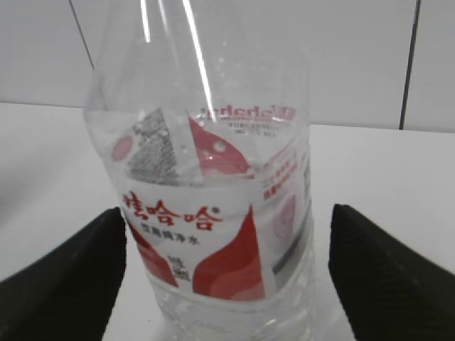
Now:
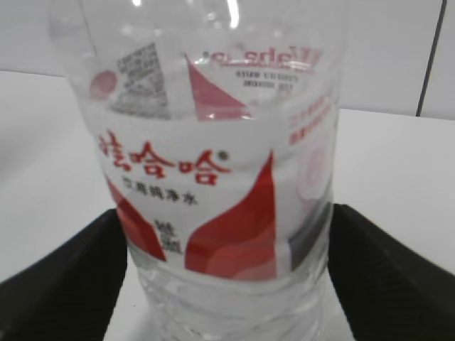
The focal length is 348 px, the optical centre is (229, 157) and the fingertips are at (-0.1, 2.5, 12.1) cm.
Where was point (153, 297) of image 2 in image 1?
[168, 315]
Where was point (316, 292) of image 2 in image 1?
[305, 303]
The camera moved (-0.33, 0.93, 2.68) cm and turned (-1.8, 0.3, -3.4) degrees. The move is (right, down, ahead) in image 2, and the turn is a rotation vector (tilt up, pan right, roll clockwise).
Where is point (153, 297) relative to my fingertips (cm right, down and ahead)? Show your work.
Match in image 1: (168, 315)
Lens distortion: small
Without the rotation = (168, 315) rotated by (1.8, -0.3, 3.4) degrees = (158, 298)
Shift in x = 158 - 153 = 5 px, too small to triangulate
Estimated depth ~ 11.7 cm
Right of the camera = (x - centre x) * depth / focal length = (153 - 229) * 11.7 / 348 = -2.6 cm
Down from the camera = (y - centre y) * depth / focal length = (297 - 157) * 11.7 / 348 = 4.7 cm
From the fingertips = (right, down, depth) - fingertips = (-2.6, 4.7, 11.7) - (-0.1, 2.5, 12.1) = (-2.5, 2.2, -0.4) cm
Is that point where the fingertips would close? maybe
